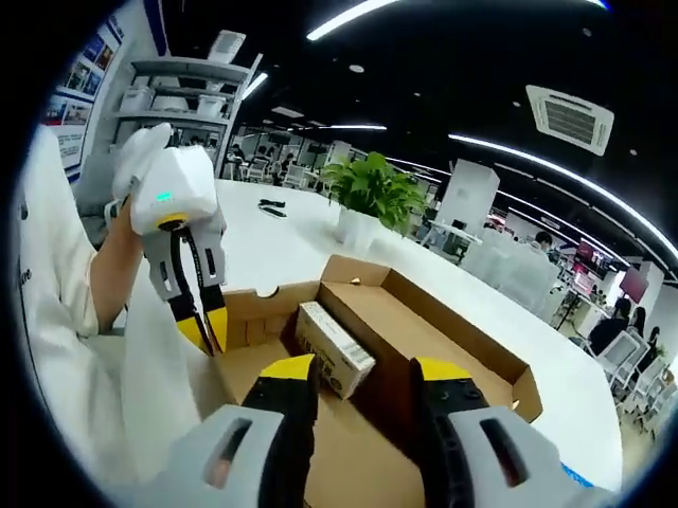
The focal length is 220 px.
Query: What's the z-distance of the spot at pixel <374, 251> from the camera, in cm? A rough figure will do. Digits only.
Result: 82
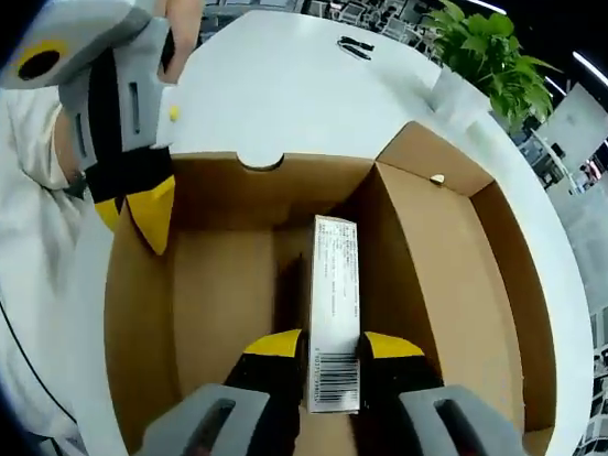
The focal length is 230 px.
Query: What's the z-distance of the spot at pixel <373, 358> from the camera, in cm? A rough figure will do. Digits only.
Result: 8
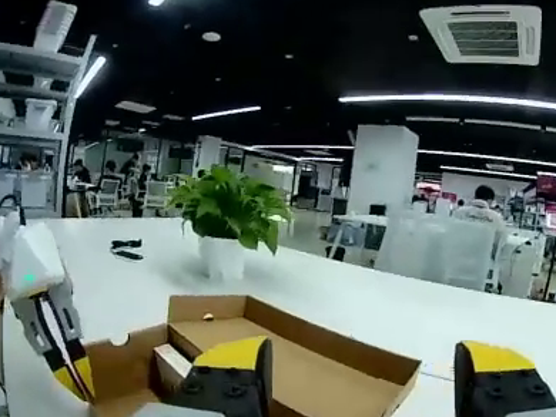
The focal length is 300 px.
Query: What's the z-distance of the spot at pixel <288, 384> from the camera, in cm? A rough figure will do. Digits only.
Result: 28
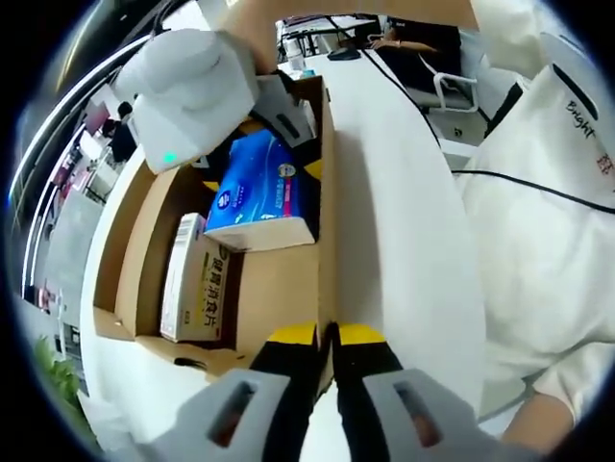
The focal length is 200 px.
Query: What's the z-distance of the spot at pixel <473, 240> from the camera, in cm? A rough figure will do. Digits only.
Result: 17
